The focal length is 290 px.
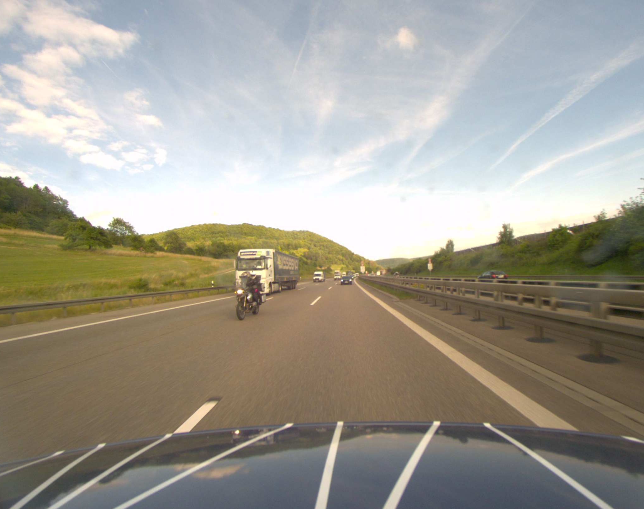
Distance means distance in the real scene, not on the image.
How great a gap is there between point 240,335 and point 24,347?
5.42 meters

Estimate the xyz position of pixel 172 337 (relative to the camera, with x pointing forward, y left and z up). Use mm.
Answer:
(8265, 4213, -2409)

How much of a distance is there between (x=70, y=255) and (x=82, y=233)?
27.8 ft

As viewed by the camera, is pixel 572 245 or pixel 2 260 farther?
pixel 2 260

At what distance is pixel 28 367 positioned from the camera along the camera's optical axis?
19.5ft

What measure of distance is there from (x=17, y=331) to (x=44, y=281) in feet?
114

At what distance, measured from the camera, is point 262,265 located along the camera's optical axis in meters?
23.8

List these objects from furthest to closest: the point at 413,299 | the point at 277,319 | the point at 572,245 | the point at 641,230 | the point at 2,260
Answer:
the point at 2,260 > the point at 572,245 > the point at 641,230 > the point at 413,299 > the point at 277,319

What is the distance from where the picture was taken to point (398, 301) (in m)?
15.8

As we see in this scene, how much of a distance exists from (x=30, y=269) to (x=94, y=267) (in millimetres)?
8706

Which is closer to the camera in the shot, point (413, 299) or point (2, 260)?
point (413, 299)

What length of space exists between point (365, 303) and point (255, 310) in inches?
267

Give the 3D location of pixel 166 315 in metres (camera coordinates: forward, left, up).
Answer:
(13.69, 7.21, -2.89)

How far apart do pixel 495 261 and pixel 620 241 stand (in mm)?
25317

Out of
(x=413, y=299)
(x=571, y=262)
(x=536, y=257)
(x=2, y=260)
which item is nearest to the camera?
(x=413, y=299)

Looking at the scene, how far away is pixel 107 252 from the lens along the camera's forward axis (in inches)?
2845

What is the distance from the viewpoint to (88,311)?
15.7m

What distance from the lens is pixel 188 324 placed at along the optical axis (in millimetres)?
10488

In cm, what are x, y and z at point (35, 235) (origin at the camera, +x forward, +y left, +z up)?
(8107, 7448, 451)

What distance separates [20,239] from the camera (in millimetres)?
73296

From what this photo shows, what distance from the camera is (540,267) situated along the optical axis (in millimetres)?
36627

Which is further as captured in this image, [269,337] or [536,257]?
[536,257]

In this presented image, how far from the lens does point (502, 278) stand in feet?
89.4
